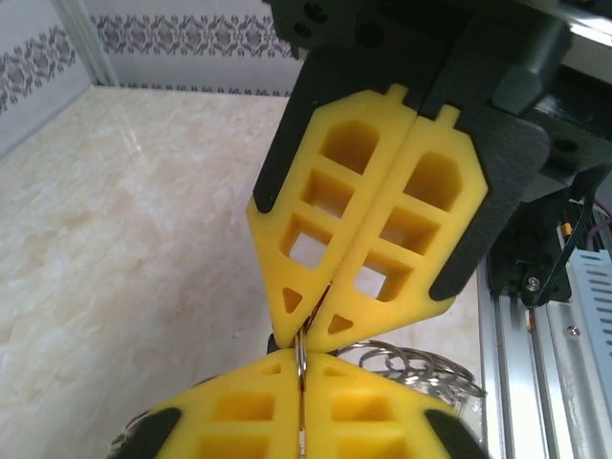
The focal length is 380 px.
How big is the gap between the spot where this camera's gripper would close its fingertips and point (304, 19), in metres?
0.09

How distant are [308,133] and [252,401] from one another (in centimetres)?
5.7

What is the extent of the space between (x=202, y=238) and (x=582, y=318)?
15.39 inches

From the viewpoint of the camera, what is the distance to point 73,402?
323 millimetres

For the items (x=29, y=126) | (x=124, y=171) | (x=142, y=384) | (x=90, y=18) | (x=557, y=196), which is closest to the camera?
(x=142, y=384)

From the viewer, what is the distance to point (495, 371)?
0.31 meters

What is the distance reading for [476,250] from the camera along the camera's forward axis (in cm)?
8.0

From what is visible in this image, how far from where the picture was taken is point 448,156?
0.251 feet

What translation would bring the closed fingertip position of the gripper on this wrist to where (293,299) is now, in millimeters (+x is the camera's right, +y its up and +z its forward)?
(-2, 18, 0)

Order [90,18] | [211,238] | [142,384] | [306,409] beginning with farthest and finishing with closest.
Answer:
[90,18] → [211,238] → [142,384] → [306,409]

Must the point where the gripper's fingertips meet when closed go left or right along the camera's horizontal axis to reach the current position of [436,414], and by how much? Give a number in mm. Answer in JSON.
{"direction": "right", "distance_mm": 22}

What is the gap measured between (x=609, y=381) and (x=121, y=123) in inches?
28.15

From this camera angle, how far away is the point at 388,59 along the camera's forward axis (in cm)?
7.8

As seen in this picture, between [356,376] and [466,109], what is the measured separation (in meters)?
0.06

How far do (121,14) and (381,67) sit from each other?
804mm

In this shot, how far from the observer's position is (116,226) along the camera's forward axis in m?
0.47

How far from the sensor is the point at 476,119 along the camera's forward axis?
0.07 meters

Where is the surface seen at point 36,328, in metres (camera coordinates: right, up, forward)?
(-0.266, -0.097, 0.376)

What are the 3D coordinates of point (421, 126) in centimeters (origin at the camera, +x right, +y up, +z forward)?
(2.5, 2.2, 7.7)

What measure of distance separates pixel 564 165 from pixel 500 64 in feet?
0.18

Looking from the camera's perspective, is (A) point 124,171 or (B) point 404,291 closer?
(B) point 404,291

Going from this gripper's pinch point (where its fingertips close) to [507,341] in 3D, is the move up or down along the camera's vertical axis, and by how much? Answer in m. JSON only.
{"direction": "down", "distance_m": 0.062}

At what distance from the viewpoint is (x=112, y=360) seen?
34.6cm

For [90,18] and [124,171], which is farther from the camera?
[90,18]

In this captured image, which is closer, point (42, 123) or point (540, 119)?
point (540, 119)

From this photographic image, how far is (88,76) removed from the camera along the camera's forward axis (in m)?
0.78

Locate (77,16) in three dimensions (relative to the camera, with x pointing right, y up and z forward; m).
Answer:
(-0.421, 0.410, 0.706)
